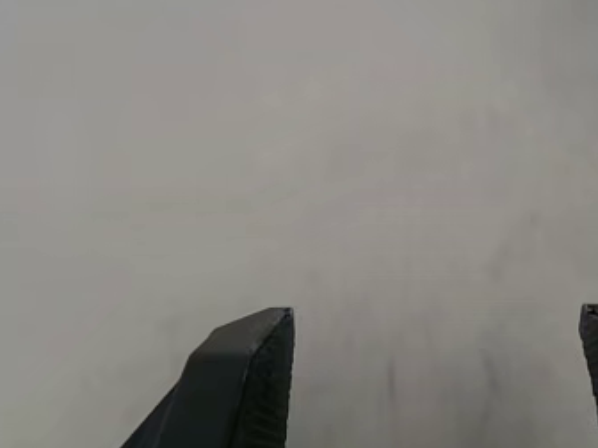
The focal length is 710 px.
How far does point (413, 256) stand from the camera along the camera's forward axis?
0.153 metres

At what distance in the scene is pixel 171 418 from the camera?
7.0 cm

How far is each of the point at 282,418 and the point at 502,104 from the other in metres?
0.117

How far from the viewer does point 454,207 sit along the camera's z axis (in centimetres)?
16.0

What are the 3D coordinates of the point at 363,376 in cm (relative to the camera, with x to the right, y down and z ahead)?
(1.3, 3.0, 13.7)

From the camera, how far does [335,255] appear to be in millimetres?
156

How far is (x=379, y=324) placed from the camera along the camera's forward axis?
0.471 feet

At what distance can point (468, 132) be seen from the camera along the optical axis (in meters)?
0.173

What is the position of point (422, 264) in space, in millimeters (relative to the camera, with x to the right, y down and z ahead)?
(27, 9, 151)

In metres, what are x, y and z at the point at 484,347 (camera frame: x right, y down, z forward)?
(0.037, 0.025, 0.136)

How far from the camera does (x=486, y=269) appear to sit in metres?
0.148

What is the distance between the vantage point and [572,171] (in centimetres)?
16.2

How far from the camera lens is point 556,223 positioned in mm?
154
